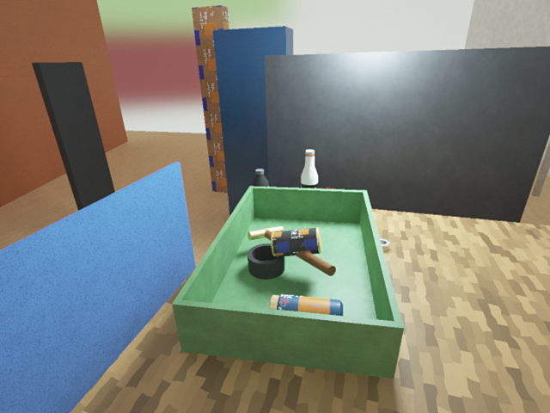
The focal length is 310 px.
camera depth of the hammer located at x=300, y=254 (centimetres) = 76.6
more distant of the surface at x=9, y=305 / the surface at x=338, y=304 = surface at x=9, y=305
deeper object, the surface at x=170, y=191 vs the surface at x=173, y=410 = surface at x=170, y=191
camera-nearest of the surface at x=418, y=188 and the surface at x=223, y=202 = surface at x=418, y=188
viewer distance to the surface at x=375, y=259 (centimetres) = 71.9
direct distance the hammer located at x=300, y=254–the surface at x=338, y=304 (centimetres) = 18.0
